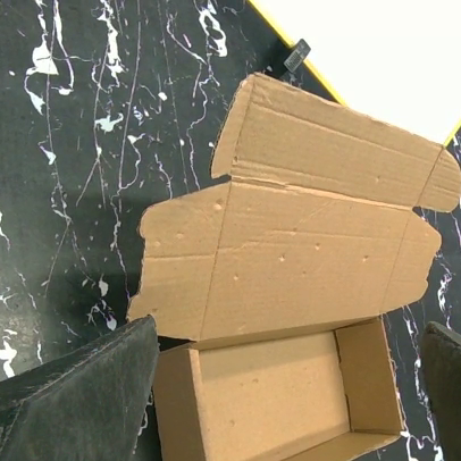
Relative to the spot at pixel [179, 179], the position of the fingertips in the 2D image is lower.
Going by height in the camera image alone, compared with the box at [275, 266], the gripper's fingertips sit lower.
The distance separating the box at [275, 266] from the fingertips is 11 centimetres.
